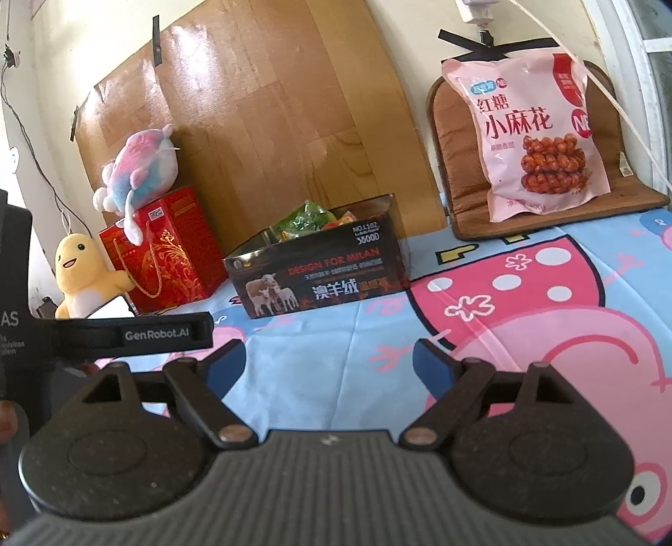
the pink bag distance from lens: 30 centimeters
more distant: the point at (101, 149) or the brown cushion near (458, 168): The point at (101, 149)
the point at (394, 263) to the point at (313, 115) straight line: 29 centimeters
